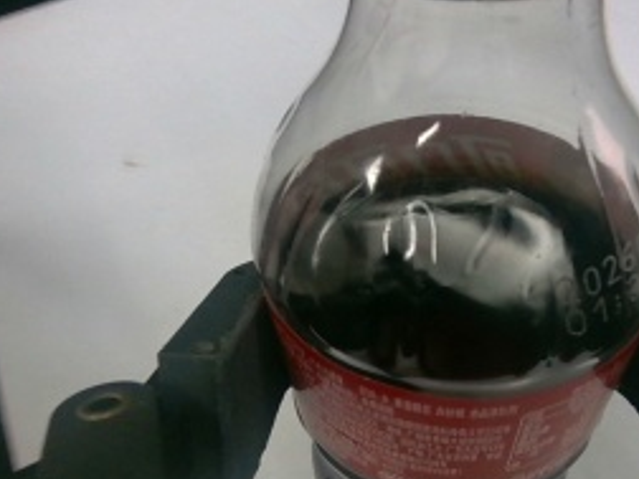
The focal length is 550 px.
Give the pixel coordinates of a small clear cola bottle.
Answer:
(462, 290)

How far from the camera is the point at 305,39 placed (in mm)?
352

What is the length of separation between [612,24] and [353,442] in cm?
32.8

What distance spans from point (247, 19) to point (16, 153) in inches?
6.30

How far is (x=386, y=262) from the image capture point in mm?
75

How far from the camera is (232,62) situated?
1.144 feet

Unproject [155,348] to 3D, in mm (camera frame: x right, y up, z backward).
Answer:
(-64, -44, -231)

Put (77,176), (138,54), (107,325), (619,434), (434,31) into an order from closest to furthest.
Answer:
(434,31) < (619,434) < (107,325) < (77,176) < (138,54)

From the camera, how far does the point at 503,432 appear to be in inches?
2.97

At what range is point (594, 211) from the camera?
0.240ft

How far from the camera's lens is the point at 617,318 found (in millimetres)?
74

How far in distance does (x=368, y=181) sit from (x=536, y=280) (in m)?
0.027

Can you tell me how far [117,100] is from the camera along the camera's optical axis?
342 mm

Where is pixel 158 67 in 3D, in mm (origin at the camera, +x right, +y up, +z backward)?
(-96, 104, -356)

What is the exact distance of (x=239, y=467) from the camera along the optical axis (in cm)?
8.3

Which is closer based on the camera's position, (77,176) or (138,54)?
(77,176)

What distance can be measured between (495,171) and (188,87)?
295 millimetres

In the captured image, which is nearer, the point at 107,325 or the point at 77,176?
the point at 107,325
